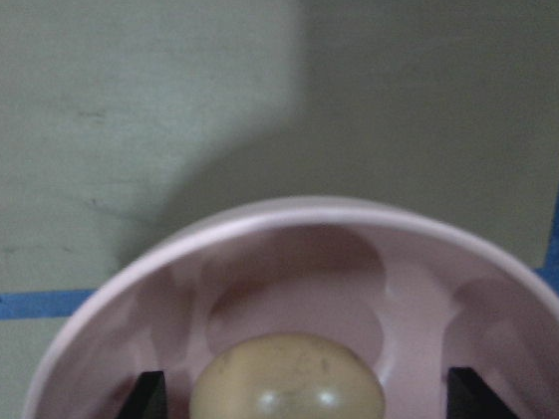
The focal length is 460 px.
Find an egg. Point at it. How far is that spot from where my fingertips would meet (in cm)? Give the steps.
Where the fingertips would meet: at (302, 379), depth ≈ 16.0 cm
Egg: at (280, 392), depth ≈ 12.3 cm
Ahead = object depth − fingertip depth = 12.3 − 16.0 = -3.7 cm
Right of the fingertips ≈ -0.9 cm
Down from the fingertips ≈ -1.0 cm
Total distance = √(ahead² + right² + down²) = √((-3.7)² + (-0.9)² + (-1.0)²) = 3.9 cm
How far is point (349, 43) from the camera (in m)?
0.13
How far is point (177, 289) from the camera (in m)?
0.14
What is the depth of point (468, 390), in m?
0.13
